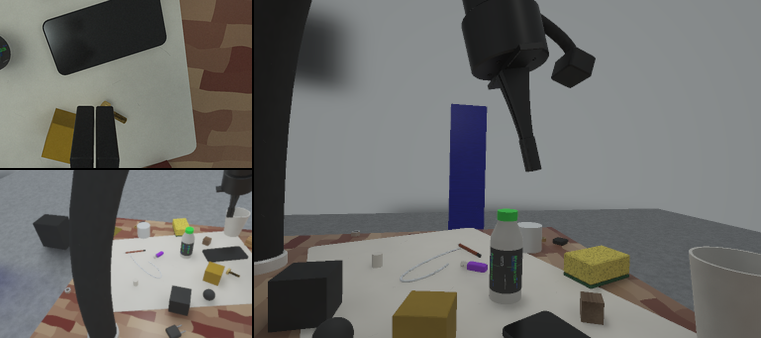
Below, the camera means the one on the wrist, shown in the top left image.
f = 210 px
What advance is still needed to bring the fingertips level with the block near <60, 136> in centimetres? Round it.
11
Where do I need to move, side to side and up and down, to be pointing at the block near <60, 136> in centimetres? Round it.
5 left, 12 down
